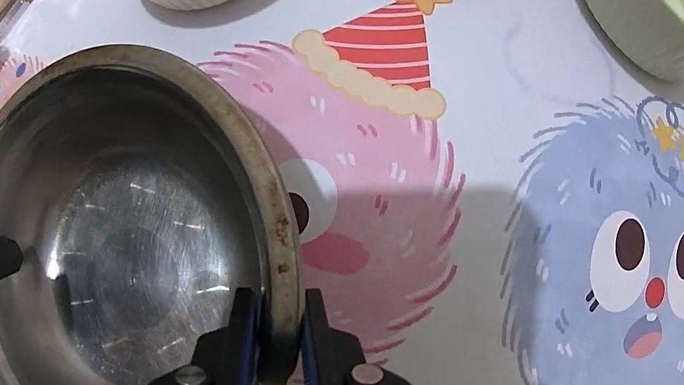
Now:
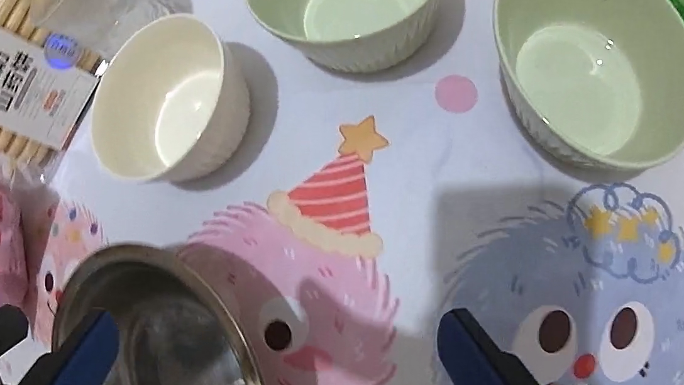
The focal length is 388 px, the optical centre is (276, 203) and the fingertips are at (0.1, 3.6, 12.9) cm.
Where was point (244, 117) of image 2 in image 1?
out of view
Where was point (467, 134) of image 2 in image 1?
[537, 13]
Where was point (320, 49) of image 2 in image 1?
out of view
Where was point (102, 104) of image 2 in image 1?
out of view
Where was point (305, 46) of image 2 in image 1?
out of view
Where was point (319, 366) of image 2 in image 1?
[346, 264]
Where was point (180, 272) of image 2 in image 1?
[189, 78]
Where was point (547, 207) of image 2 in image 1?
[619, 104]
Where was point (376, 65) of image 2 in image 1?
out of view
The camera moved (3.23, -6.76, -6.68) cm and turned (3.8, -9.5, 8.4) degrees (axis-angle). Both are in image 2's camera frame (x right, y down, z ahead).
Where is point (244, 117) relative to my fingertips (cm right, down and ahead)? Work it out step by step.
Match in image 1: out of view, so can't triangulate
Depth by eye ~ 24.0 cm
Right of the camera = (x - centre x) * depth / focal length = (244 - 276) * 24.0 / 388 = -2.0 cm
Down from the camera = (y - centre y) * depth / focal length = (117 - 203) * 24.0 / 388 = -5.3 cm
Offset = (right, down, depth) - fingertips = (-2.0, -5.3, 24.0) - (0.1, 3.6, 12.9) = (-2.1, -8.9, 11.1) cm
Between the fingers? no
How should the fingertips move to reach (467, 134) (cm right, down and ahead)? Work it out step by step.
Match in image 1: (537, 13)
Lens distortion: too large to triangulate
Depth by eye ~ 19.4 cm
Right of the camera ~ 10.6 cm
Down from the camera ~ -3.8 cm
Offset = (right, down, depth) - fingertips = (10.6, -3.8, 19.4) - (0.1, 3.6, 12.9) = (10.5, -7.4, 6.5) cm
Between the fingers? no
